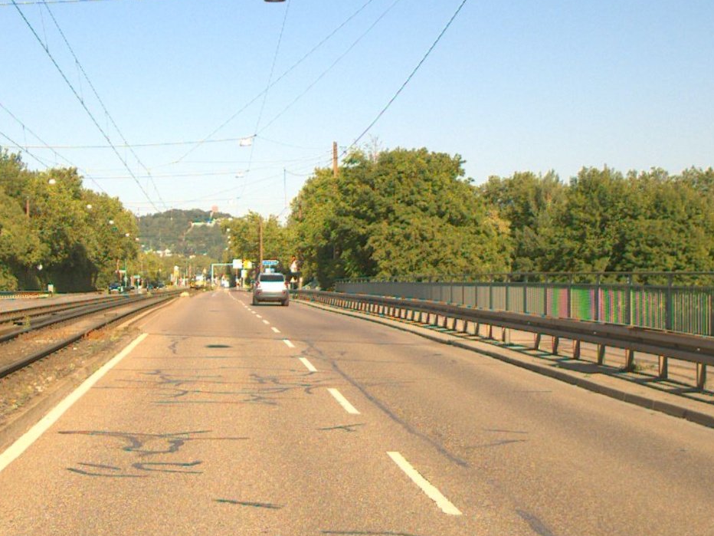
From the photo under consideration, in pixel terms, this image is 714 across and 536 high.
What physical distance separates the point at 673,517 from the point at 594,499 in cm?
76

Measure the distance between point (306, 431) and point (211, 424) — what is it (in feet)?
3.54

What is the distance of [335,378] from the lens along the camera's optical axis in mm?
18407

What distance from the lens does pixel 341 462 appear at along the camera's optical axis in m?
10.4

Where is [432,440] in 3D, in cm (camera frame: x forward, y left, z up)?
(1190, -71, -156)

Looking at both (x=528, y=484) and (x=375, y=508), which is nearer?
(x=375, y=508)

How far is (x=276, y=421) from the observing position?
43.0ft

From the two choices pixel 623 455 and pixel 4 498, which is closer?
pixel 4 498

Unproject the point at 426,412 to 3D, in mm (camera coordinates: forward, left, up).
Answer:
(14197, -783, -1574)

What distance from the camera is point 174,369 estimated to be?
1937cm

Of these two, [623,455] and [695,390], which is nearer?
[623,455]

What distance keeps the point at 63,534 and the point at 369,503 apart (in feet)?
7.42

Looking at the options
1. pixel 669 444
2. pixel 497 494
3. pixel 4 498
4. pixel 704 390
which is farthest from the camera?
pixel 704 390

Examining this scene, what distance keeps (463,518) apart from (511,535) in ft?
1.81

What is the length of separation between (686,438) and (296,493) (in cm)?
491

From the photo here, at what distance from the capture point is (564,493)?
9.18 meters

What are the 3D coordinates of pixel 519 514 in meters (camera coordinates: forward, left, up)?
(8.21, -1.06, -1.54)

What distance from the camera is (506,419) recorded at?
13.7 meters

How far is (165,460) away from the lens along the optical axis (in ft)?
33.8

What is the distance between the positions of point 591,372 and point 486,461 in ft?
25.5

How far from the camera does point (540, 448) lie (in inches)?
452

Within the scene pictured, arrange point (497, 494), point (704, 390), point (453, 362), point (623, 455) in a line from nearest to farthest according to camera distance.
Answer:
1. point (497, 494)
2. point (623, 455)
3. point (704, 390)
4. point (453, 362)

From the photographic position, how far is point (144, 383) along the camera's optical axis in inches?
676
